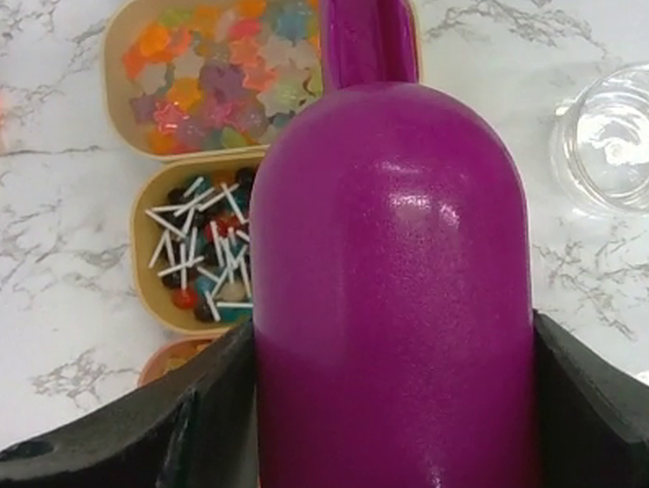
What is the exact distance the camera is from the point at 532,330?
0.123m

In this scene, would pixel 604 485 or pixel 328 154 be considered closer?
pixel 604 485

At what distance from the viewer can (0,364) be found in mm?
451

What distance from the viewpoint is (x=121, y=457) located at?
2.91 inches

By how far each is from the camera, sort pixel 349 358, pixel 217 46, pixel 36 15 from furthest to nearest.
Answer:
pixel 36 15 → pixel 217 46 → pixel 349 358

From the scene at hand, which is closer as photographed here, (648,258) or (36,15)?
(648,258)

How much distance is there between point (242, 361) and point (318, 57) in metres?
0.318

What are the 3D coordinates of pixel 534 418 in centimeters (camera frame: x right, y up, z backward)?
(3.9, -3.3, -11.6)

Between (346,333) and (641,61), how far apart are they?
36.3 centimetres

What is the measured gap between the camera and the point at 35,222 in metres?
0.449

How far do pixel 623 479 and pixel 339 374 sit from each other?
0.047 metres

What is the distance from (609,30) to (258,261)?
0.354 meters

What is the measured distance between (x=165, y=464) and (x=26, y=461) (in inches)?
0.68

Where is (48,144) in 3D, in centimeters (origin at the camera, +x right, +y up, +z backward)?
(-18.1, 6.6, -44.9)

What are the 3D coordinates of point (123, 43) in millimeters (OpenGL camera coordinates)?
(-123, 124, -412)

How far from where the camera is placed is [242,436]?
0.120 meters

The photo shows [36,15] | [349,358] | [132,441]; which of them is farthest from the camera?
[36,15]

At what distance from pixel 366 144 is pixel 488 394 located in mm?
48

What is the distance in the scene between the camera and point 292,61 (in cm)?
40.0

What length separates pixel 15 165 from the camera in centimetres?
45.2

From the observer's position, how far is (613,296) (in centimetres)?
38.2

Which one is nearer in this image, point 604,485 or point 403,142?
point 604,485

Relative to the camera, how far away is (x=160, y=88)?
16.39 inches
